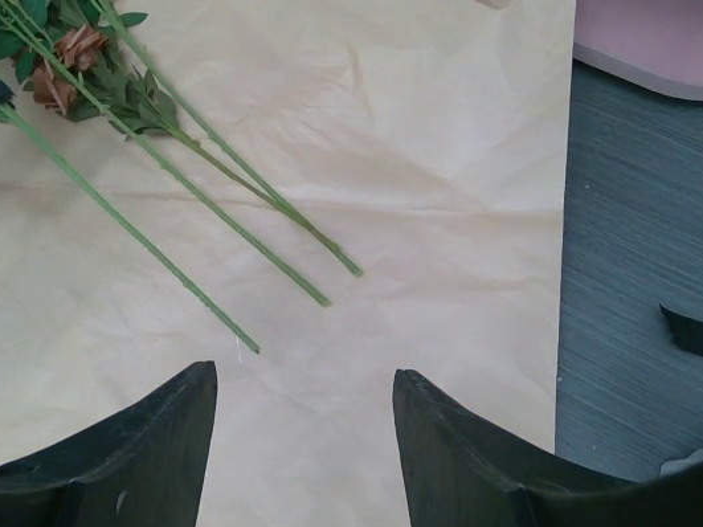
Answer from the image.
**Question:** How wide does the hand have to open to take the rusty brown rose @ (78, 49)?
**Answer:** around 42 millimetres

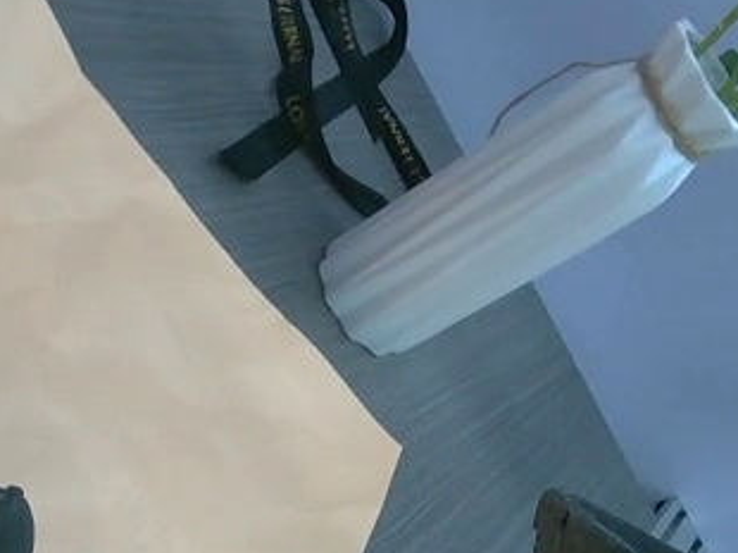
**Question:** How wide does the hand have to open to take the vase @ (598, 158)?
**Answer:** around 76 millimetres

